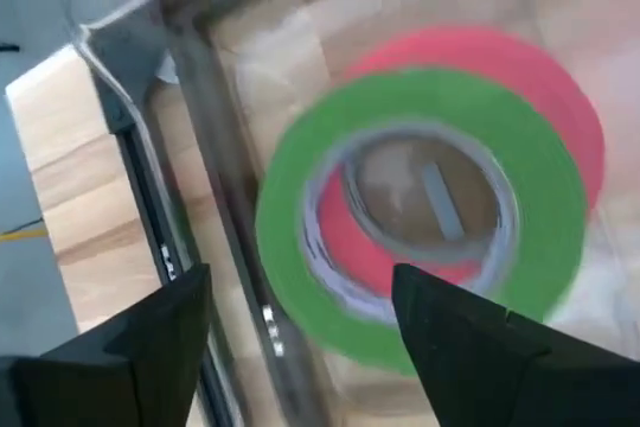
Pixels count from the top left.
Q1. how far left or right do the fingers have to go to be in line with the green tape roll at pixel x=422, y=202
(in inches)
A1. 2.4 inches to the right

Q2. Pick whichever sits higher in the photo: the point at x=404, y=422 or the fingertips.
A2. the fingertips

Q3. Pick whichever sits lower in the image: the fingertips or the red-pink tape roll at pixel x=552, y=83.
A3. the fingertips

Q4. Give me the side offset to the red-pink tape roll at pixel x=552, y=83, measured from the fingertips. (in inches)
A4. 3.9 inches to the right

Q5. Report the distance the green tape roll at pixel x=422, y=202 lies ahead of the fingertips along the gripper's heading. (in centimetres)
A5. about 7.5 centimetres

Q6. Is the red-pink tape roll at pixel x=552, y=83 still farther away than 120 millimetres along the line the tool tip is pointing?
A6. no

